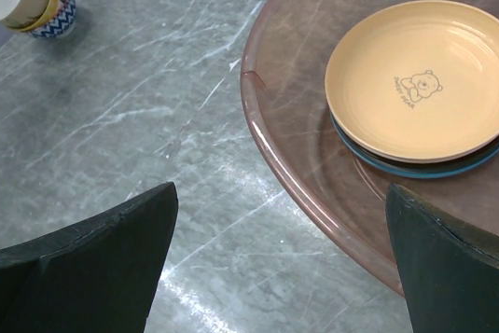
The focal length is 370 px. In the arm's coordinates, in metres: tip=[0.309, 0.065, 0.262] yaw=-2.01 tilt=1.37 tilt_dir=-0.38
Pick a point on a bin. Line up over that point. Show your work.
Bin: pixel (295, 48)
Where the gripper would land: (354, 280)
Error right in the picture ≈ -0.061 m
Error up in the picture ≈ 0.313 m
Picture right, in the arm's axes = (cos(yaw), sin(yaw)) = (cos(-2.01), sin(-2.01)) = (-0.425, -0.905)
Picture up, in the arm's axes = (-sin(yaw), cos(yaw)) = (0.905, -0.425)
Move = error right × picture right + error up × picture up = -0.061 × (-0.425, -0.905) + 0.313 × (0.905, -0.425) = (0.309, -0.078) m
New position = tip + move = (0.309, 0.065) + (0.309, -0.078) = (0.618, -0.013) m
Distance to move = √(0.309² + (-0.078)²) = 0.319 m
Lined up to begin with (within 0.02 m)? 0.319 ≥ 0.02, so no
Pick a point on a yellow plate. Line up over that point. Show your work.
Yellow plate: pixel (425, 79)
Where the gripper would land: (354, 280)
Error right in the picture ≈ 0.096 m
Error up in the picture ≈ 0.200 m
Picture right, in the arm's axes = (cos(yaw), sin(yaw)) = (cos(-2.01), sin(-2.01)) = (-0.425, -0.905)
Picture up, in the arm's axes = (-sin(yaw), cos(yaw)) = (0.905, -0.425)
Move = error right × picture right + error up × picture up = 0.096 × (-0.425, -0.905) + 0.200 × (0.905, -0.425) = (0.140, -0.172) m
New position = tip + move = (0.309, 0.065) + (0.140, -0.172) = (0.449, -0.107) m
Distance to move = √(0.140² + (-0.172)²) = 0.222 m
Lined up to begin with (within 0.02 m)? 0.222 ≥ 0.02, so no
